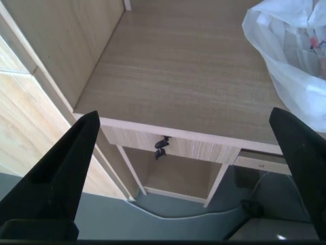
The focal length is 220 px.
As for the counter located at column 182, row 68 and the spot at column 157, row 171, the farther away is the spot at column 157, row 171.
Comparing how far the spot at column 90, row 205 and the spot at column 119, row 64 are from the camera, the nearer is the spot at column 119, row 64.
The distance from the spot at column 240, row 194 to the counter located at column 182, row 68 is 72.1 cm.
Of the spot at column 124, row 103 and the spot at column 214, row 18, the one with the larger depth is the spot at column 214, row 18.
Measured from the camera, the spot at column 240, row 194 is 94.9 cm away.
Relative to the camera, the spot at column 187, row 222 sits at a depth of 90.0 cm.
